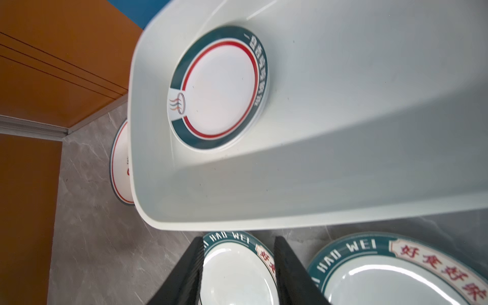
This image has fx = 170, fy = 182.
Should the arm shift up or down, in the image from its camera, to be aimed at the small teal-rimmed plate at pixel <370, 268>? down
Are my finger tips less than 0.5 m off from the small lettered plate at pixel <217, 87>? yes
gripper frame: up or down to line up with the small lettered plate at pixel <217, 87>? up
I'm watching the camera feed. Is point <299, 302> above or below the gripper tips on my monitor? below
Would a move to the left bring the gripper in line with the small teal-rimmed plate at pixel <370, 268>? no
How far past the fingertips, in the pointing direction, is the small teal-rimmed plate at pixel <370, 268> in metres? 0.047 m
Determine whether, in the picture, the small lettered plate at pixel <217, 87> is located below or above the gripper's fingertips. above
